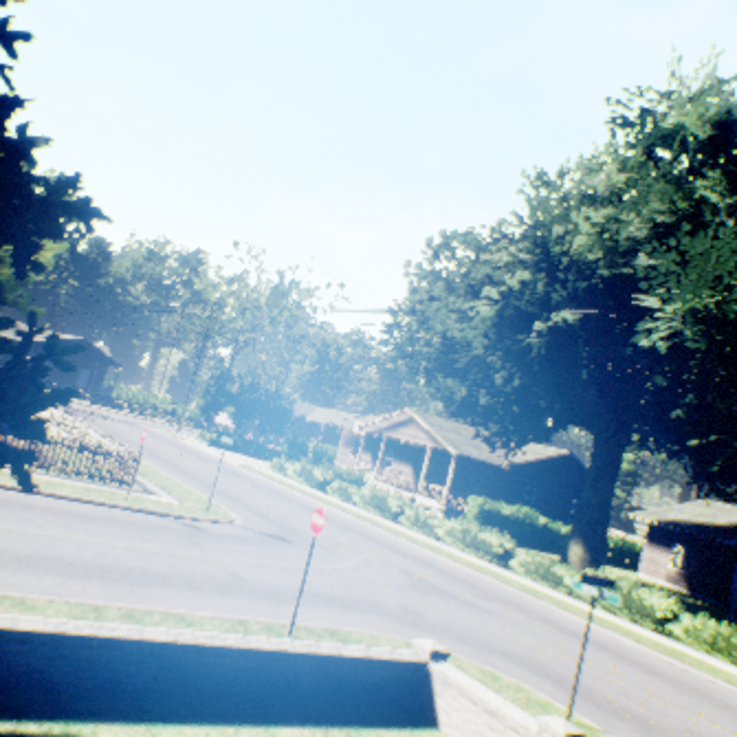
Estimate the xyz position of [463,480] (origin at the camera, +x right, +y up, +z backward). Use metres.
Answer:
(6.46, -8.08, -52.56)

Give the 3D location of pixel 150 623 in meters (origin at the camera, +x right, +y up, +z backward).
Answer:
(-3.55, -4.08, -11.13)

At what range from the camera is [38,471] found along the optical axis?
21.8 m

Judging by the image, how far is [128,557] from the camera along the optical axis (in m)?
15.1

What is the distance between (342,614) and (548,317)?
1689cm

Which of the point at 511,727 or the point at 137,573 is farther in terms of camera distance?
the point at 137,573

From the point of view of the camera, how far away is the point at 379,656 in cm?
1074

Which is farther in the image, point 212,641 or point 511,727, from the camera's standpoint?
point 511,727

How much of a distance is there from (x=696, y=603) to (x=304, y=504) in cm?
2176

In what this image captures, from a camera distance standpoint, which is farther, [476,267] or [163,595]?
[476,267]

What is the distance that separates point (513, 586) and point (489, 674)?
12.9 metres

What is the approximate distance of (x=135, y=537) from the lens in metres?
17.1

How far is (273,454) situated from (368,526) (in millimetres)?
30543

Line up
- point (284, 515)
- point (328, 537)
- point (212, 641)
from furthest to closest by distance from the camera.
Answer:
point (284, 515) → point (328, 537) → point (212, 641)

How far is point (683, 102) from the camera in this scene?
31.3 m

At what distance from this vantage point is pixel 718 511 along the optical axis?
157ft

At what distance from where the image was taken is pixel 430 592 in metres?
21.2

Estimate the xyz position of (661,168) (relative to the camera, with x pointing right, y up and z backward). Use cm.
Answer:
(1229, 863, -3147)

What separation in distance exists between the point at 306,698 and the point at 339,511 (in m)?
25.1

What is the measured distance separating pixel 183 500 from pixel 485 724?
1638cm

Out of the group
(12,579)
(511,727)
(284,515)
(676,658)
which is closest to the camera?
(511,727)

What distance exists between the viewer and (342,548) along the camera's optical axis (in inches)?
962

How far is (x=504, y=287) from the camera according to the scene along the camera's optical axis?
94.6 ft
